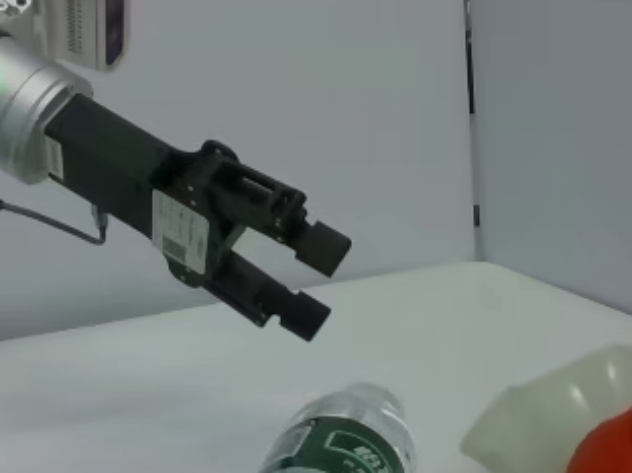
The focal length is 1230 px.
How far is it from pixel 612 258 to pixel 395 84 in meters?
0.225

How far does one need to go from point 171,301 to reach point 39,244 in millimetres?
107

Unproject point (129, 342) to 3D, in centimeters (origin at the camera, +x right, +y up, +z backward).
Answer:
(-12.7, -7.2, -83.2)

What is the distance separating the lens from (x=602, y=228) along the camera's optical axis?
2.728 ft

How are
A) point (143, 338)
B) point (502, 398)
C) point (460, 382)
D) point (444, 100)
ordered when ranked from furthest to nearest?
point (444, 100) → point (143, 338) → point (460, 382) → point (502, 398)

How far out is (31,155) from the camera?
542 mm

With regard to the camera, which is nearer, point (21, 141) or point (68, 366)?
point (21, 141)

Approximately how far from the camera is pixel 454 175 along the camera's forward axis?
38.34 inches

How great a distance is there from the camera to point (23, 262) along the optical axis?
883 mm

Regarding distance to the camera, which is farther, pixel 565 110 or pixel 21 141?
pixel 565 110

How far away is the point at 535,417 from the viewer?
51.5cm

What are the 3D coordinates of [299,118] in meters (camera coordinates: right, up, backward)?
(-0.012, 0.089, -0.926)

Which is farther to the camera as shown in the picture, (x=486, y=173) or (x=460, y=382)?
(x=486, y=173)

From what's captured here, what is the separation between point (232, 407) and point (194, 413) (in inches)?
0.88

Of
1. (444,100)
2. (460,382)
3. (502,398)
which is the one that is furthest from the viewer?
(444,100)

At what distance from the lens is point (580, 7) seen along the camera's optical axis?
2.673 ft

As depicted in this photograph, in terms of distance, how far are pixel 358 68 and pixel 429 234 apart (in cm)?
14.7

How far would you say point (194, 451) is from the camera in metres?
0.635

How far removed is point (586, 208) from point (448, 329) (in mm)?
132

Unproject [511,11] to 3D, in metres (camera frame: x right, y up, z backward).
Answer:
(0.141, 0.164, -0.895)

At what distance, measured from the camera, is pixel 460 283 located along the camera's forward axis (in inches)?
36.40

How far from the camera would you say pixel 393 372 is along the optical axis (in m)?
0.736
